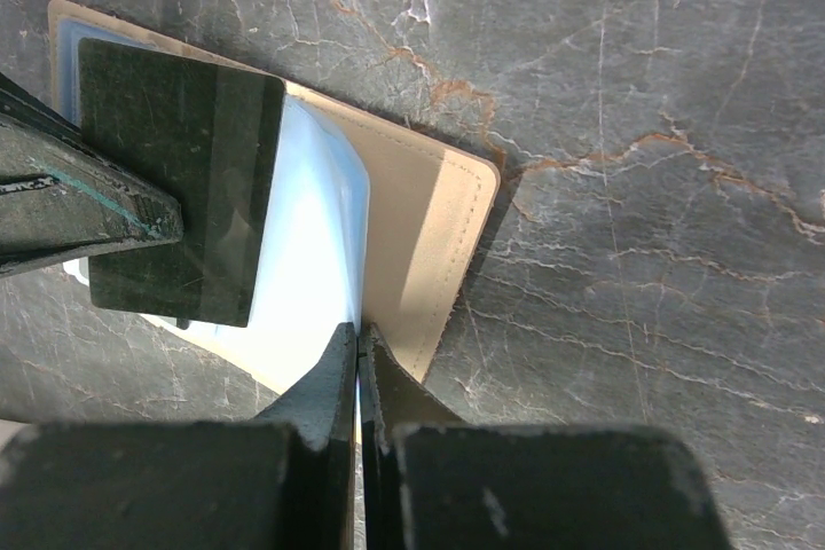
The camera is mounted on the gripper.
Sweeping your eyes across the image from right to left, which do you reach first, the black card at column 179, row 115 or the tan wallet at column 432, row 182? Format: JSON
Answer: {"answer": "the tan wallet"}
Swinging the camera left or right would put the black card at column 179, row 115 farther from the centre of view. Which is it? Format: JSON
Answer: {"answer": "right"}
